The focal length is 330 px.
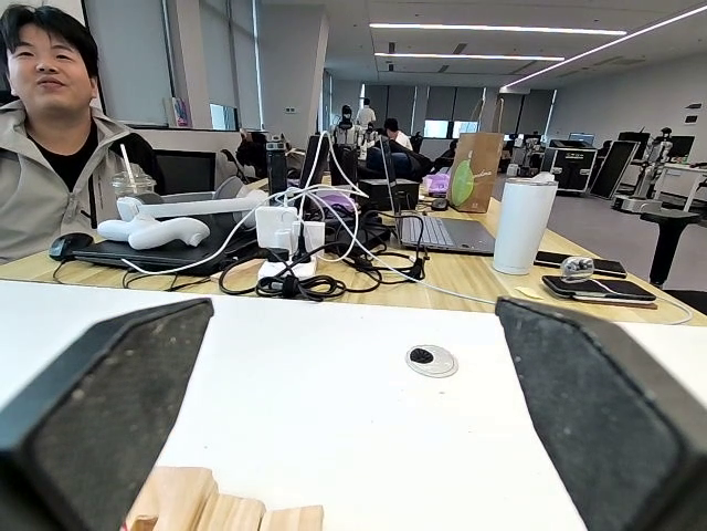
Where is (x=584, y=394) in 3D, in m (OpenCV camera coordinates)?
(0.043, 0.020, 0.062)

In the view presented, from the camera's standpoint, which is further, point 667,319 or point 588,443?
point 667,319

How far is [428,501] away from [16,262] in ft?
2.57

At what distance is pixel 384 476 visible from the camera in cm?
25.1

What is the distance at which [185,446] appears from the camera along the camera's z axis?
0.873 ft

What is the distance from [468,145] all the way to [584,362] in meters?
1.28

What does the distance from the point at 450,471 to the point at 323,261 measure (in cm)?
47.6

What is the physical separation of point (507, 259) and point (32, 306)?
2.499 ft

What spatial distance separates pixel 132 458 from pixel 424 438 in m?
0.26

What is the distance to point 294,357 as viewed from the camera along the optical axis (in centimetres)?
37.4

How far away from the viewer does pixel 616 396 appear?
55 millimetres

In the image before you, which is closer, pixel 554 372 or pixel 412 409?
pixel 554 372

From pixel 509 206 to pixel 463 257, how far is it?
0.504ft

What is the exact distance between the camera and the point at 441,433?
0.29m

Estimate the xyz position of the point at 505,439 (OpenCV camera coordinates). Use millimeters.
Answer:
(129, 131, 286)

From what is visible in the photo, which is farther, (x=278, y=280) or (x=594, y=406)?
(x=278, y=280)

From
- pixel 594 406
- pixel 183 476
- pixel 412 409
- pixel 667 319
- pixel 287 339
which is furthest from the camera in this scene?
pixel 667 319

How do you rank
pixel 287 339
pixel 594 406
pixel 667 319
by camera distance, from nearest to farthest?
pixel 594 406
pixel 287 339
pixel 667 319

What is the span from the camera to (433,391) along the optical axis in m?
0.34

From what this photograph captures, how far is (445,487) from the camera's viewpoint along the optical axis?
0.802ft

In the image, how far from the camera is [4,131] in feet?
2.31

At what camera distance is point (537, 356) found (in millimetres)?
78

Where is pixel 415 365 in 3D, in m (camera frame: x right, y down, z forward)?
(0.070, 0.088, 0.370)
